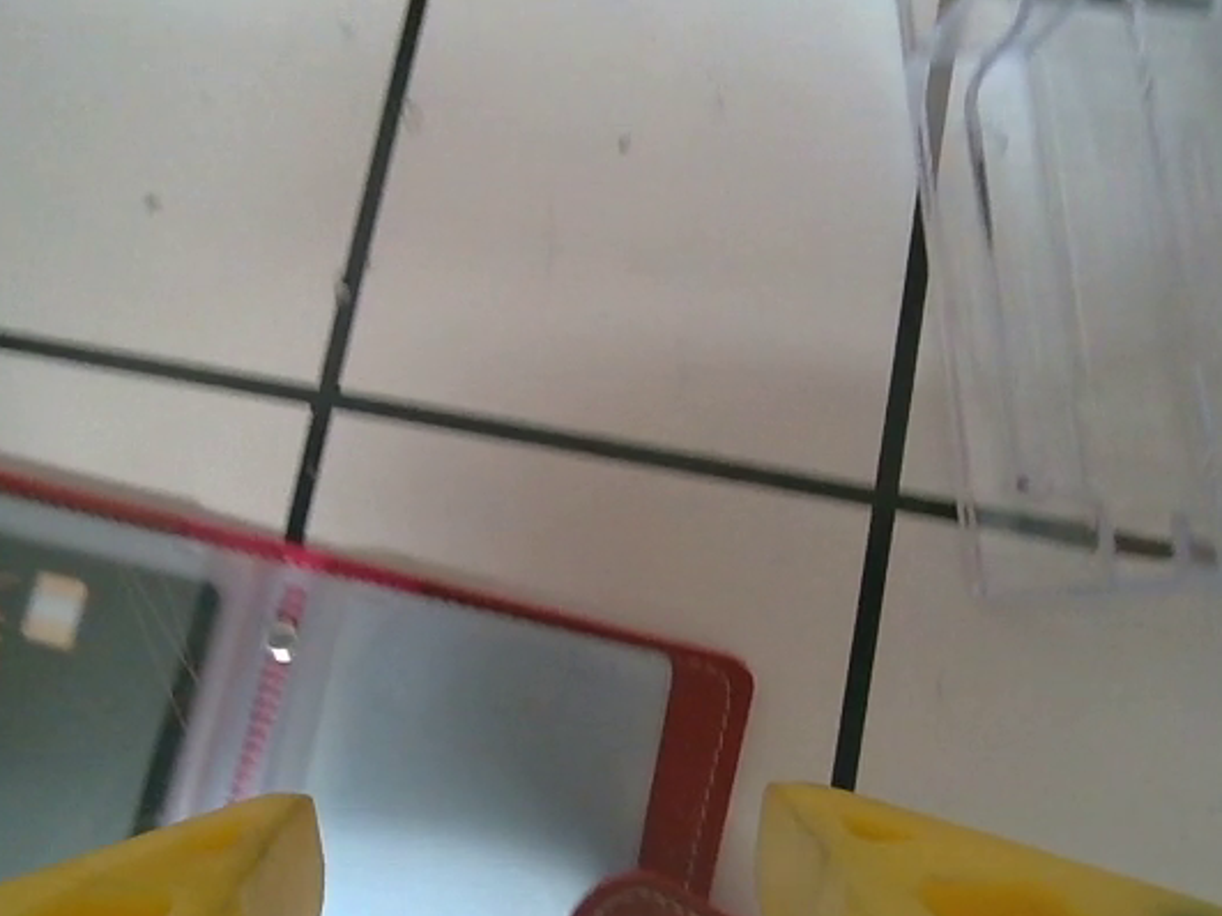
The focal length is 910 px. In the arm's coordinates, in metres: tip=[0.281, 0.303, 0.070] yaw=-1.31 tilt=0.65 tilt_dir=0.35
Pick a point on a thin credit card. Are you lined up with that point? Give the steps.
Thin credit card: at (40, 666)
Going straight down, the gripper lands at: (559, 777)
Gap right in the image ≈ -0.091 m
Gap up in the image ≈ 0.019 m
Image right, in the arm's axes = (cos(yaw), sin(yaw)) = (cos(-1.31), sin(-1.31)) = (0.258, -0.966)
Image up, in the arm's axes = (-sin(yaw), cos(yaw)) = (0.966, 0.258)
Move = gap right * image right + gap up * image up = -0.091 * (0.258, -0.966) + 0.019 * (0.966, 0.258) = (-0.005, 0.093) m
New position = tip + move = (0.281, 0.303) + (-0.005, 0.093) = (0.276, 0.396) m
Distance to move = sqrt((-0.005)^2 + 0.093^2) = 0.093 m
Lined up (within 0.02 m)? 0.093 >= 0.02, so no
